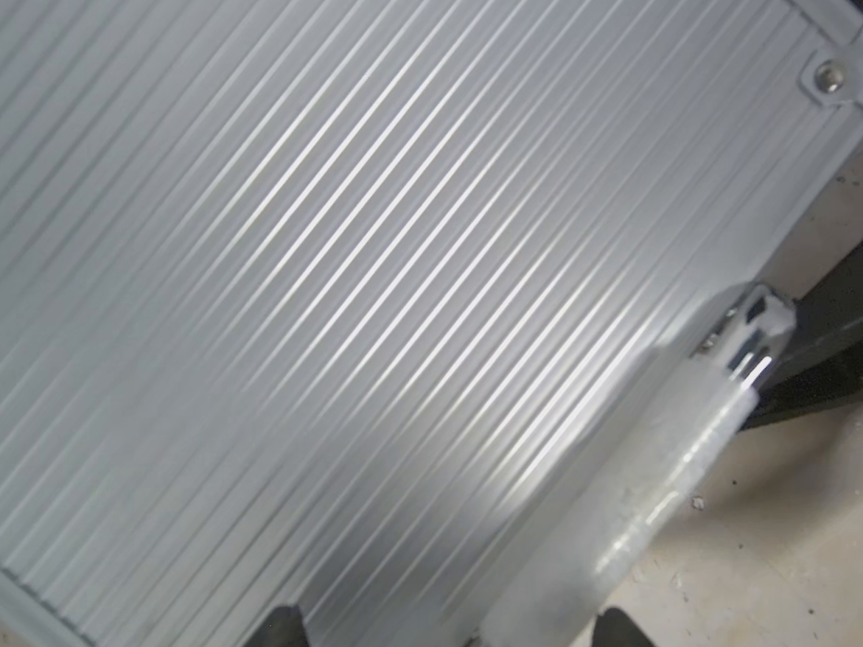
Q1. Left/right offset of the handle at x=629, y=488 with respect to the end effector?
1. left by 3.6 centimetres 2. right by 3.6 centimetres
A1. 2. right by 3.6 centimetres

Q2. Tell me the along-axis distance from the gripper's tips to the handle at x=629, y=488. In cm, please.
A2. 0.8 centimetres

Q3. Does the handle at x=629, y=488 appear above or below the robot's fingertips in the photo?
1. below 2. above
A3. 2. above

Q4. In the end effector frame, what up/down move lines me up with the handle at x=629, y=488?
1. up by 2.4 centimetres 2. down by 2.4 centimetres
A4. 1. up by 2.4 centimetres

